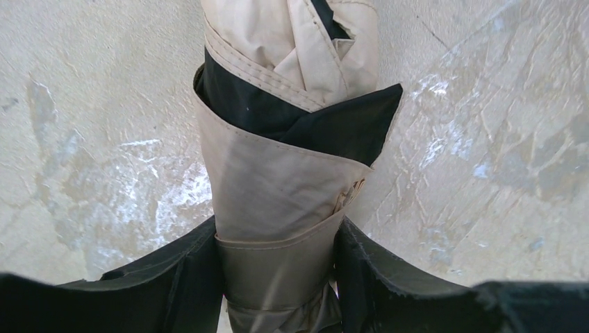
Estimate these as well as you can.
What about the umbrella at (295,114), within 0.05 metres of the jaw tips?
Nope
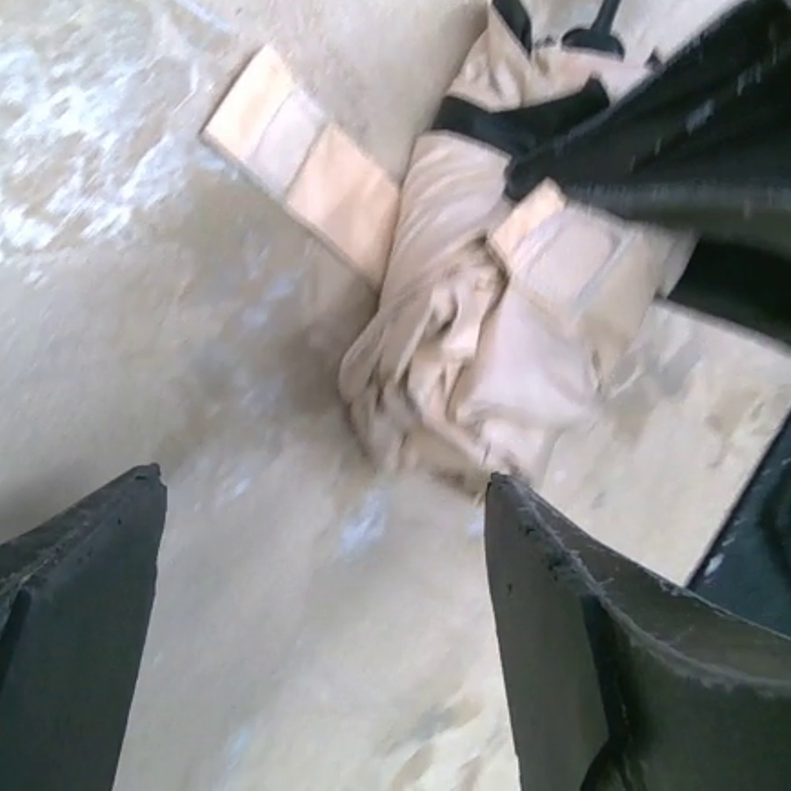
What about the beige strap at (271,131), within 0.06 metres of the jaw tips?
Nope
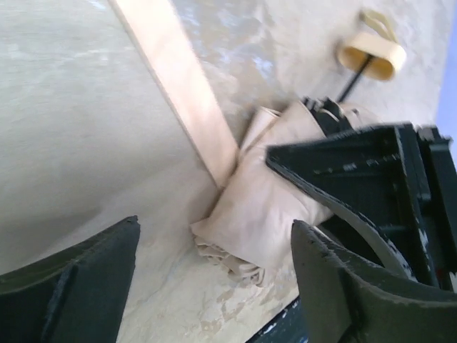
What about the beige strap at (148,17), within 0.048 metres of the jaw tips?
Nope
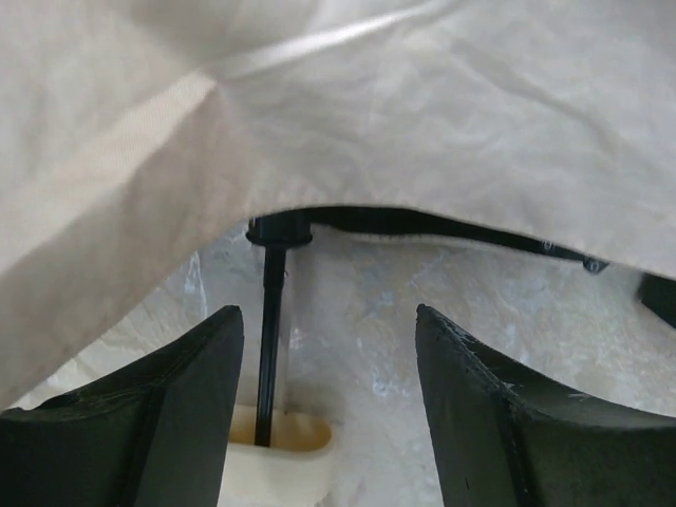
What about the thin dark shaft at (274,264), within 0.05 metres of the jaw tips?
Yep
